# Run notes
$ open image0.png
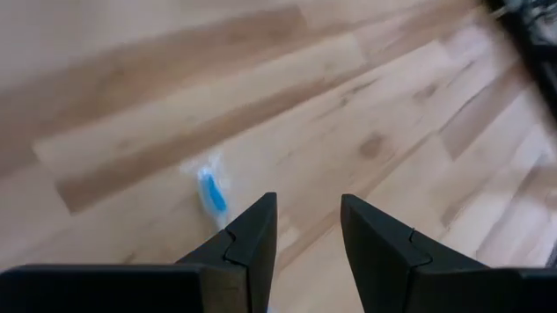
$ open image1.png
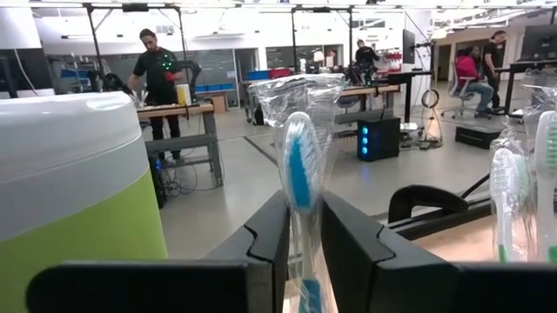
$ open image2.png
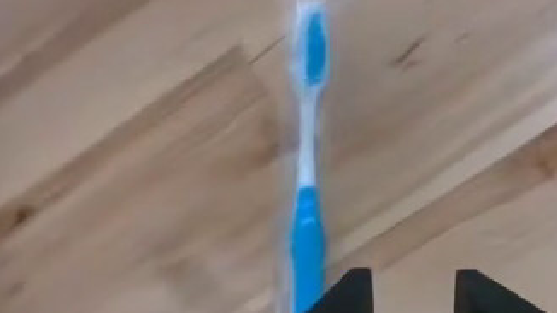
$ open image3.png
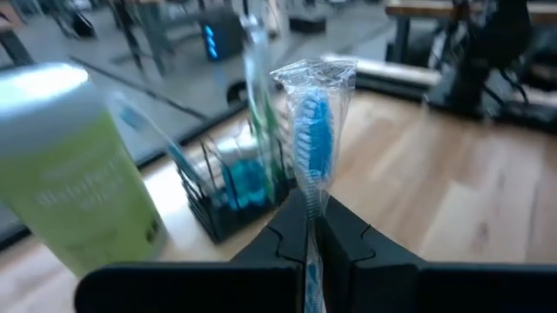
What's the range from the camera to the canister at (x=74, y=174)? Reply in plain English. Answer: 22.6 cm, roughly.
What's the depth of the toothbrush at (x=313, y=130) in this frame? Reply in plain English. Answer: About 9.5 cm from the camera.
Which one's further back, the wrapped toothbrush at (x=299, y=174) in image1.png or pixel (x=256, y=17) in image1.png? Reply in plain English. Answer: Pixel (x=256, y=17) in image1.png is more distant.
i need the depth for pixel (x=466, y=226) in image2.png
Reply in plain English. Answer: Roughly 19.8 cm.
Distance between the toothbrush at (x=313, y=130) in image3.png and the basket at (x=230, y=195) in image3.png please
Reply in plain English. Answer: Approximately 27.3 cm.
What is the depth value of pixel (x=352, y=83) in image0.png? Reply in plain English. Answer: That's 27.6 cm.
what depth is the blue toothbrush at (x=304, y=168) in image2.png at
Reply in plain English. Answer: 20.7 cm, roughly.
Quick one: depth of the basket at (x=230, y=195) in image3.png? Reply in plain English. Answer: About 35.2 cm from the camera.
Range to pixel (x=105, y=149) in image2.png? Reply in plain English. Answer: 22.1 cm from the camera.
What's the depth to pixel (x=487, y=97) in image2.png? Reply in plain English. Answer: About 19.8 cm.
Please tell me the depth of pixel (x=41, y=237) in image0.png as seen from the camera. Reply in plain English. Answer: I'd say 14.5 cm.
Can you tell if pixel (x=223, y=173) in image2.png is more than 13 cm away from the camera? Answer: yes
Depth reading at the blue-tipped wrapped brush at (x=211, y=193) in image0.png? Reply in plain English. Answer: 17.4 cm from the camera.
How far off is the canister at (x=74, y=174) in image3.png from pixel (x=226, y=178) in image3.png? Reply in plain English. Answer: About 15.1 cm.
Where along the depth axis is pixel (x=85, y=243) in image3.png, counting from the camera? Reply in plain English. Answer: Around 25.9 cm.
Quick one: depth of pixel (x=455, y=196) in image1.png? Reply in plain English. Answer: Pixel (x=455, y=196) in image1.png sits about 38.3 cm away.
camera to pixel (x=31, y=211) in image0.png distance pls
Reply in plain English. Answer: That's 14.5 cm.
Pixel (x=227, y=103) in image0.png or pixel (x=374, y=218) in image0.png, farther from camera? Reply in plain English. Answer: Pixel (x=227, y=103) in image0.png, by depth.
